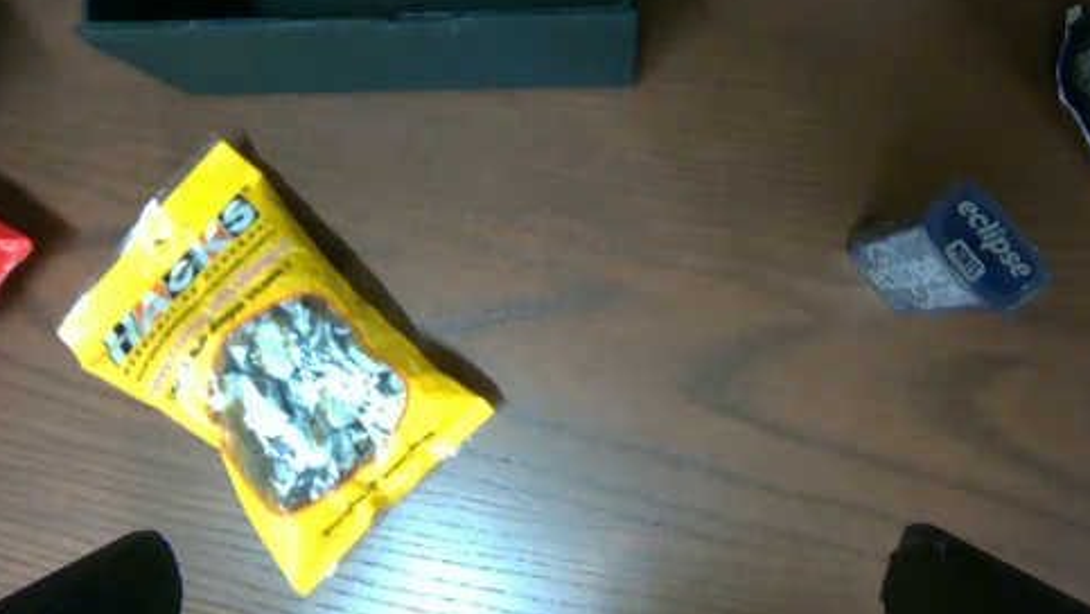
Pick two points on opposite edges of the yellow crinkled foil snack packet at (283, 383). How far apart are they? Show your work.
True size: about 16.4 cm
Edge pixels: (134, 228), (396, 500)
Size in the image = sqrt((396 - 134)^2 + (500 - 228)^2) = 378 px
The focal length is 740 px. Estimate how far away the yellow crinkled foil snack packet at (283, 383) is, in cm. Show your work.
Distance from the camera = focal length * true size / size in the image = 740 * 16.4 / 378 = 32.1 cm
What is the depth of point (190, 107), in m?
0.335
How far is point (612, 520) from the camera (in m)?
0.310
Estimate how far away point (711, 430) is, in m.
0.305
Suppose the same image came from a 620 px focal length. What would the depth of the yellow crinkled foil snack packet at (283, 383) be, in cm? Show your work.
Distance from the camera = focal length * true size / size in the image = 620 * 16.4 / 378 = 26.9 cm
